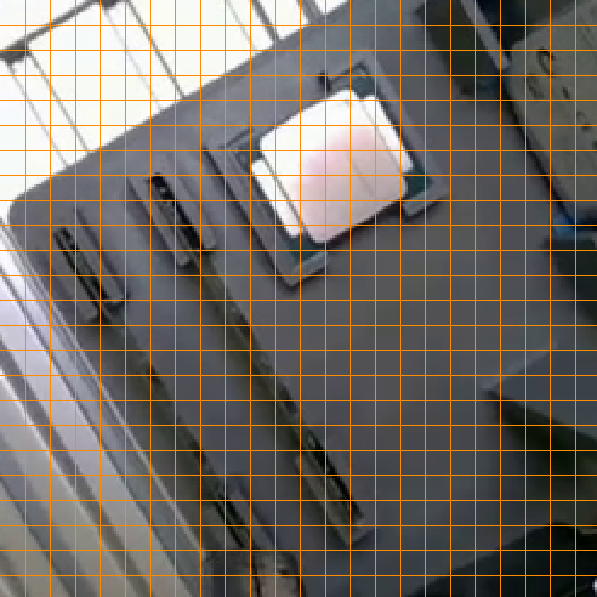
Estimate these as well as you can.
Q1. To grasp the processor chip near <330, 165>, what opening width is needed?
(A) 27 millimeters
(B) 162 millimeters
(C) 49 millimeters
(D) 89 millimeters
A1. C

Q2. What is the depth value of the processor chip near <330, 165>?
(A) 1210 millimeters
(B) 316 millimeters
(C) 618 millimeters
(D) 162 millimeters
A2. B

